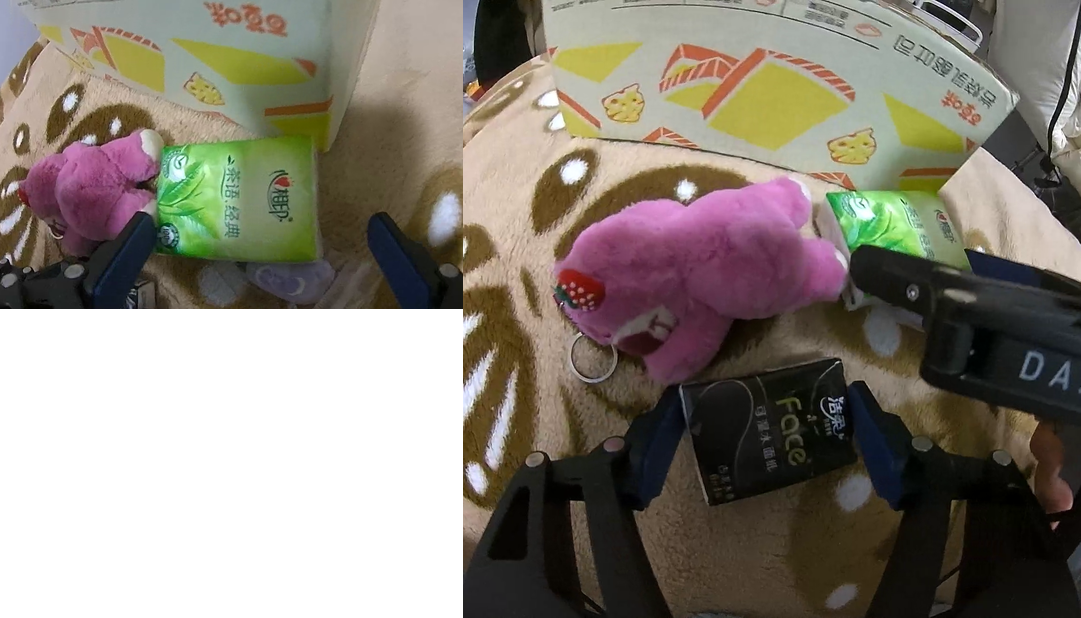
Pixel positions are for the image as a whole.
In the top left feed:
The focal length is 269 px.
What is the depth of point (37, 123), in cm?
19.7
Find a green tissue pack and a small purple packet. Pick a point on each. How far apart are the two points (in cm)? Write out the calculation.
Green tissue pack: pixel (237, 203), depth ≈ 10.4 cm
Small purple packet: pixel (293, 281), depth ≈ 11.3 cm
Difference across the image ≈ 4.8 cm
Depth difference = 11.3 − 10.4 = 0.9 cm
Total distance = √(difference across the image² + depth difference²) = √(4.8² + 0.9²) = 4.9 cm
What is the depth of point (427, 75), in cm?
14.7
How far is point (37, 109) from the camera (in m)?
0.206
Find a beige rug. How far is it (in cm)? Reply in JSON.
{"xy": [458, 111], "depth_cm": 13.3}
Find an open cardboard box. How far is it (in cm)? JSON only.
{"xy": [220, 24], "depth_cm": 7.5}
